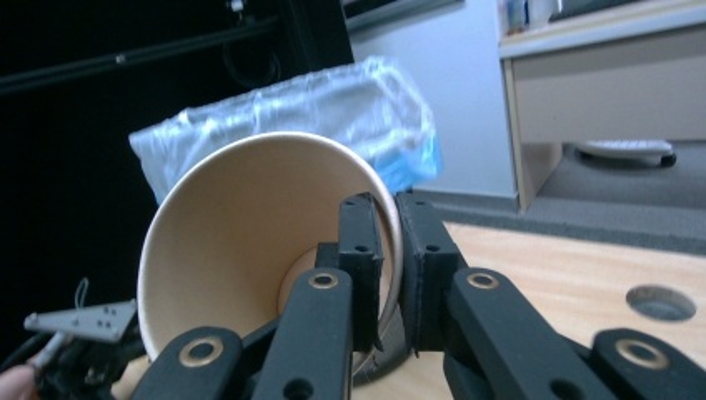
Comparing how far the translucent bag at column 333, row 117 and pixel column 595, row 185 are from the camera, the nearer is the translucent bag at column 333, row 117.
From where the picture was taken, pixel column 437, row 79 is about 156.1 centimeters away.
Given pixel column 400, row 32 and pixel column 573, row 295, the farther one from the lens is pixel column 400, row 32.
The photo places pixel column 648, row 65 at a depth of 112.5 centimeters.
In the real scene, pixel column 648, row 65 and the translucent bag at column 333, row 117 are separated by 135.0 centimeters, point to point.
Along the camera's viewing axis, pixel column 312, row 295 is 6.5 centimeters out.
